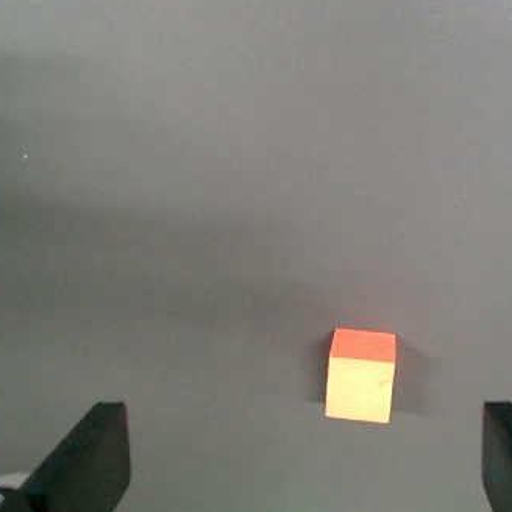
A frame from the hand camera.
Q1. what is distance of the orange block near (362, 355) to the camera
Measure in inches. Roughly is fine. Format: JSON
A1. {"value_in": 22}

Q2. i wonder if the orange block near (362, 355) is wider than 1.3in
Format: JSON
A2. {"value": true}

